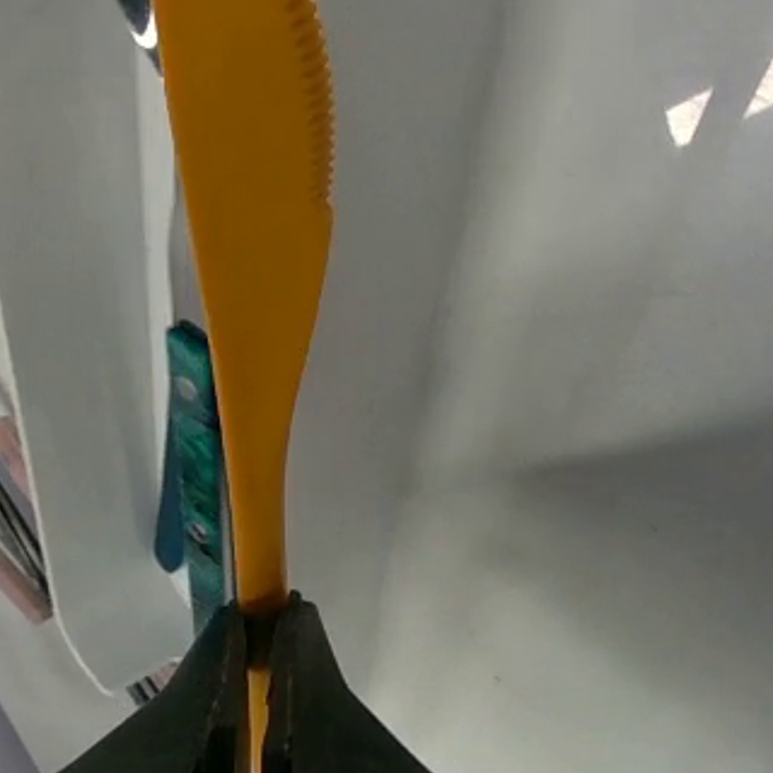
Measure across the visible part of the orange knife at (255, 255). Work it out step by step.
Physical span ≈ 1.4 cm
Opposite edges: (195, 264), (329, 246)
Span in pixels = √((329 − 195)² + (264 − 246)²) = 135 px
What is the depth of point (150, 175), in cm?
18.4
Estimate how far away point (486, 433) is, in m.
0.145
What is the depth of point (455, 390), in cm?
14.5
